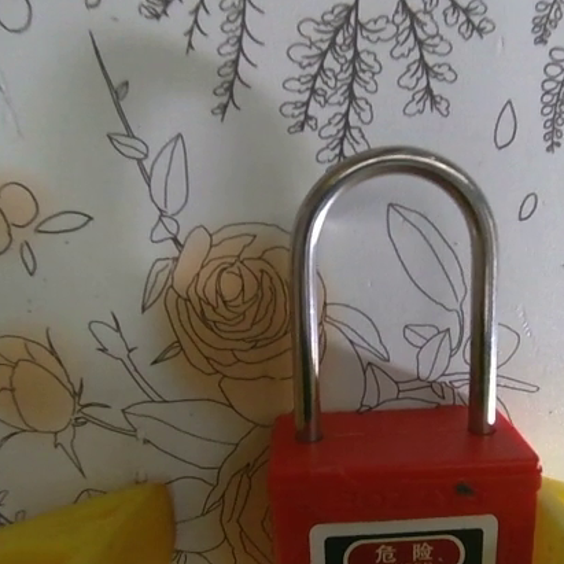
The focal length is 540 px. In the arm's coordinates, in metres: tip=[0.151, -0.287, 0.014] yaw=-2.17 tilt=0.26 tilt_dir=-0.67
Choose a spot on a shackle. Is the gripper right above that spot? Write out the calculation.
Shackle: at (375, 162)
Where the gripper would land: (337, 506)
Gap right in the picture ≈ 0.007 m
Gap up in the picture ≈ 0.058 m
Picture right, in the arm's axes = (cos(yaw), sin(yaw)) = (cos(-2.17), sin(-2.17)) = (-0.564, -0.826)
Picture up, in the arm's axes = (-sin(yaw), cos(yaw)) = (0.826, -0.564)
Move = gap right * picture right + gap up * picture up = 0.007 * (-0.564, -0.826) + 0.058 * (0.826, -0.564) = (0.044, -0.038) m
New position = tip + move = (0.151, -0.287) + (0.044, -0.038) = (0.195, -0.325) m
Length of the move = sqrt(0.044^2 + (-0.038)^2) = 0.058 m
Lined up (within 0.02 m)? 0.058 >= 0.02, so no
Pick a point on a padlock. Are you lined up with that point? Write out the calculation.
Padlock: at (402, 509)
Where the gripper would land: (337, 506)
Gap right in the picture ≈ 0.009 m
Gap up in the picture ≈ 0.010 m
Picture right, in the arm's axes = (cos(yaw), sin(yaw)) = (cos(-2.17), sin(-2.17)) = (-0.564, -0.826)
Picture up, in the arm's axes = (-sin(yaw), cos(yaw)) = (0.826, -0.564)
Move = gap right * picture right + gap up * picture up = 0.009 * (-0.564, -0.826) + 0.010 * (0.826, -0.564) = (0.003, -0.013) m
New position = tip + move = (0.151, -0.287) + (0.003, -0.013) = (0.154, -0.300) m
Length of the move = sqrt(0.003^2 + (-0.013)^2) = 0.013 m
Lined up (within 0.02 m)? 0.013 < 0.02, so yes
